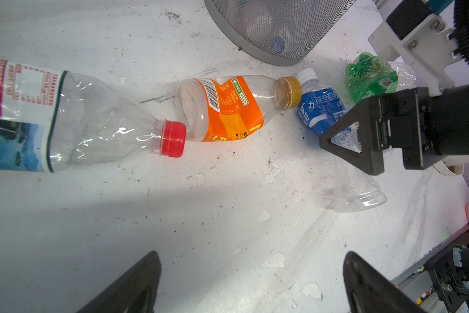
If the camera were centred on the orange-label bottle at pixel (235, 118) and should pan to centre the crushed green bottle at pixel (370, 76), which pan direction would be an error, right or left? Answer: left
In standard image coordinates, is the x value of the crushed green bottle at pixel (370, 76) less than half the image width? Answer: no
